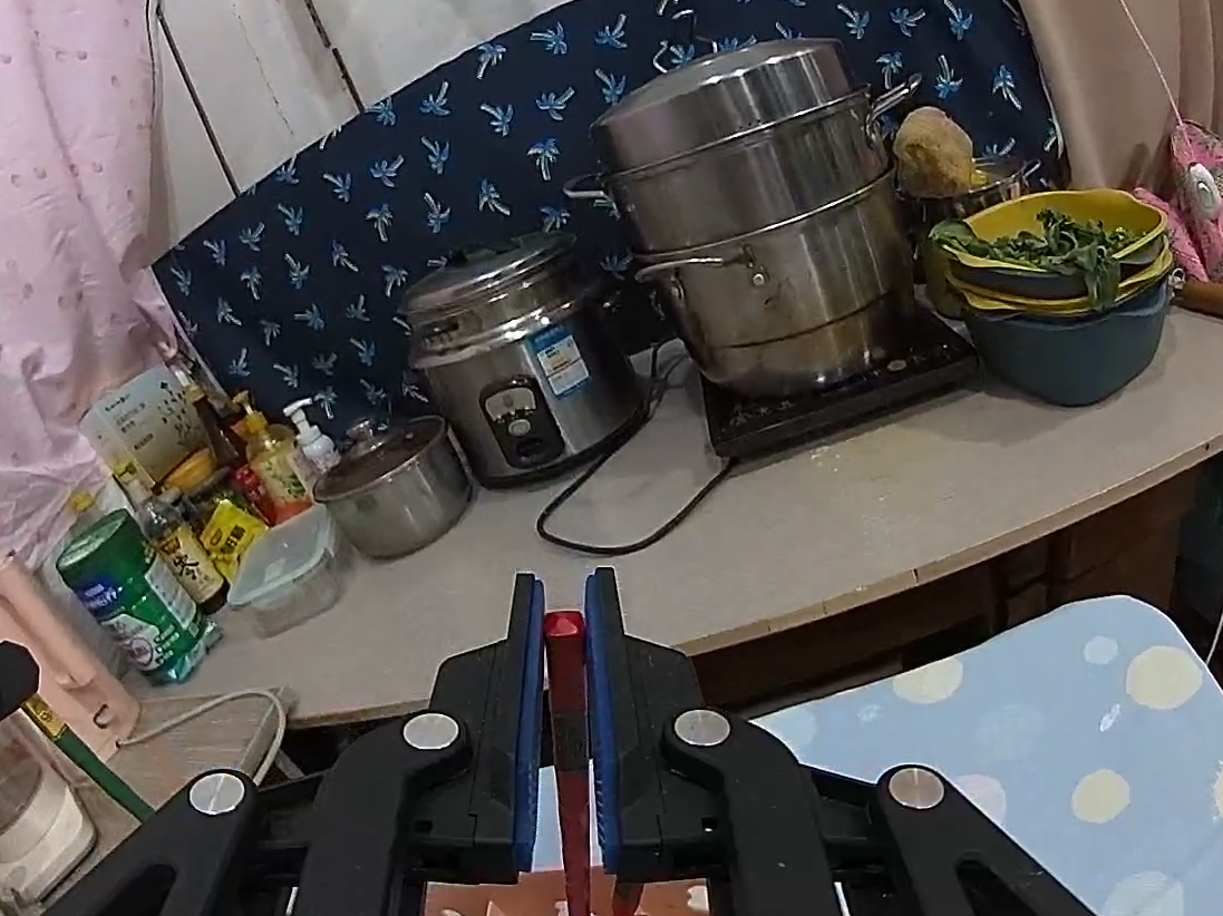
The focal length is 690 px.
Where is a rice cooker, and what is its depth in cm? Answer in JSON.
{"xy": [527, 373], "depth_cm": 75.4}
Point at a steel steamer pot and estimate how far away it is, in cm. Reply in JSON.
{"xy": [750, 177], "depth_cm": 55.0}
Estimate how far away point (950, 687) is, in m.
0.372
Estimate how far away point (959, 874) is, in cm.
4.9
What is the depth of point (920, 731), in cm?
35.5
